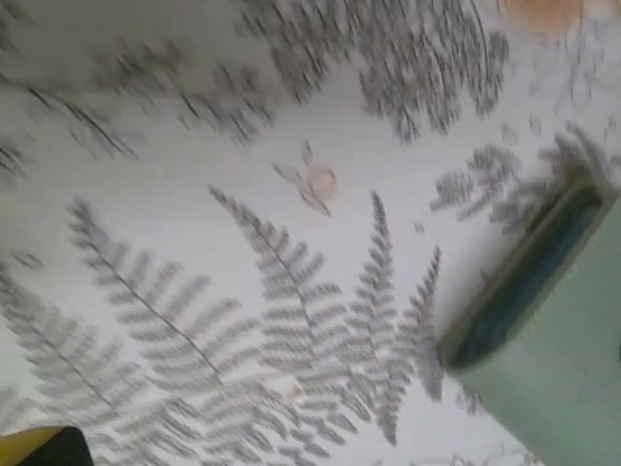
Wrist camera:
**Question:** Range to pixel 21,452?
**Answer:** 8.4 centimeters.

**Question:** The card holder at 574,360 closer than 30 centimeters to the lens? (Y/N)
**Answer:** Y.

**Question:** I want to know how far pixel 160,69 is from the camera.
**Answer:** 13.1 centimeters.

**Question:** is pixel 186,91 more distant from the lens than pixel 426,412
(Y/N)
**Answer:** N.

